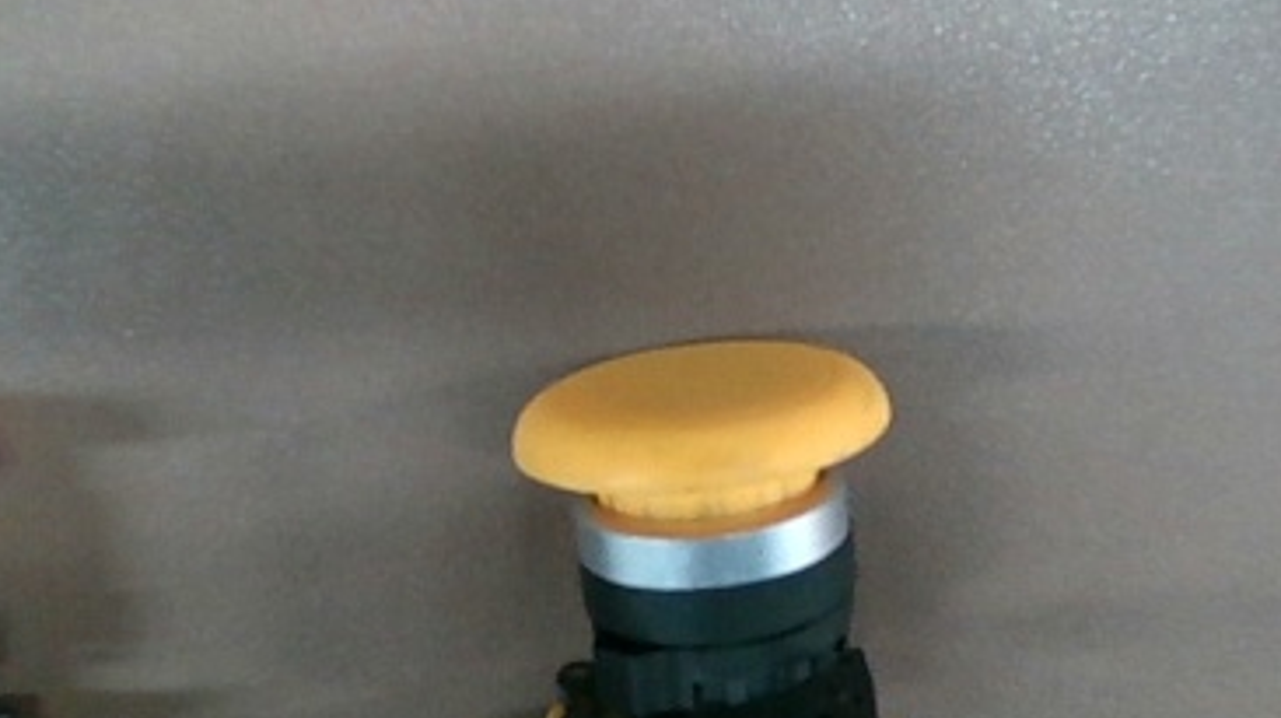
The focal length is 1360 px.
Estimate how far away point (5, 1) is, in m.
0.152
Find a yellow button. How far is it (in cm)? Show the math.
Position in the image: (722, 429)
Edges: (515, 439), (886, 424)
Span in pixels = √((886 − 515)² + (439 − 424)²) = 371 px
Real span ≈ 3.9 cm
Depth = focal length × real span ÷ span in pixels = 1360 × 3.9 ÷ 371 = 14.3 cm
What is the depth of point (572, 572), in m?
0.166
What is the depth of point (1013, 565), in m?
0.165
